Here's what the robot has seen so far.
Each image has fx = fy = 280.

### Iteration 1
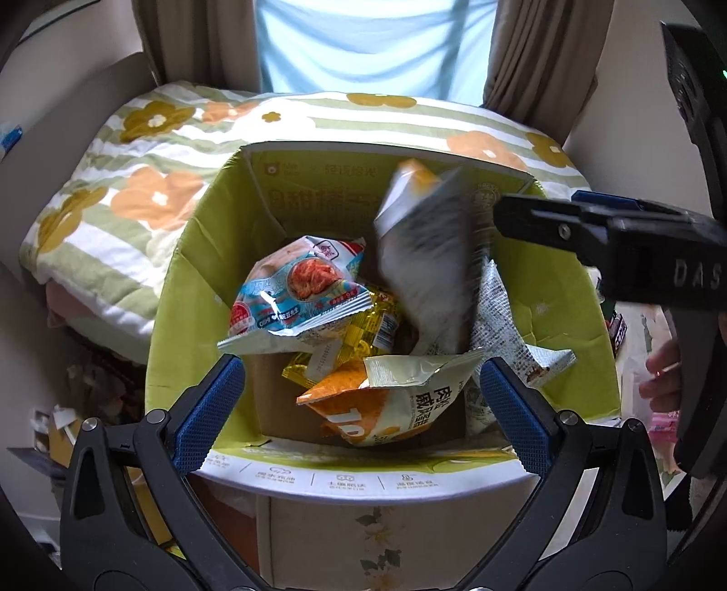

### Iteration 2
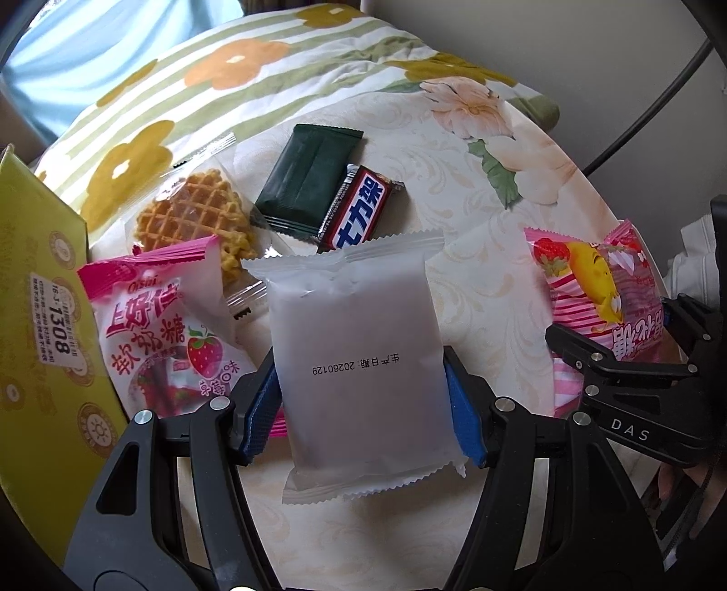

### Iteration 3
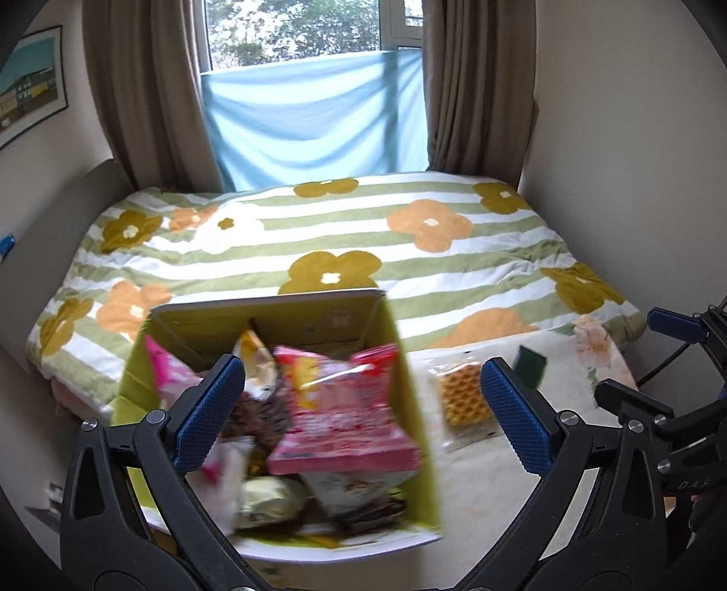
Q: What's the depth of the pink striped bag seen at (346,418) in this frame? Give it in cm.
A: 19.9
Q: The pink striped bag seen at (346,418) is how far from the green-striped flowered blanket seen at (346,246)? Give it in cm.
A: 70.2
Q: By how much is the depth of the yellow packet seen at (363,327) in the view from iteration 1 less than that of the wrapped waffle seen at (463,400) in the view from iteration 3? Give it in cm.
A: 7.8
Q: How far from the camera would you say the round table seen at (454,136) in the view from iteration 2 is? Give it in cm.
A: 21.1
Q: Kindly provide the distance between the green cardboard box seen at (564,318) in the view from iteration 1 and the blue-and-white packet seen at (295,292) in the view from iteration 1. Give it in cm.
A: 23.3
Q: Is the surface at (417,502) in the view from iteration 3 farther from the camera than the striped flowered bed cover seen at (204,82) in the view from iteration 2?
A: no
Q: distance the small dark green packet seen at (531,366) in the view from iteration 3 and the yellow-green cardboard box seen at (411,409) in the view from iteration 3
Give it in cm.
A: 25.2
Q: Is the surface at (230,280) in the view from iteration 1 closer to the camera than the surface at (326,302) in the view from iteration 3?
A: yes
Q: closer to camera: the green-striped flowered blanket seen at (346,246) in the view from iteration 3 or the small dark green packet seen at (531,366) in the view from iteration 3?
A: small dark green packet
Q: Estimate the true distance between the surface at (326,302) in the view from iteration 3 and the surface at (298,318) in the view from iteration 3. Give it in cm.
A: 4.2
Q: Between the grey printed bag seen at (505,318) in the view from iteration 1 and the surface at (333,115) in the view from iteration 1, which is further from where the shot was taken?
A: surface at (333,115) in the view from iteration 1
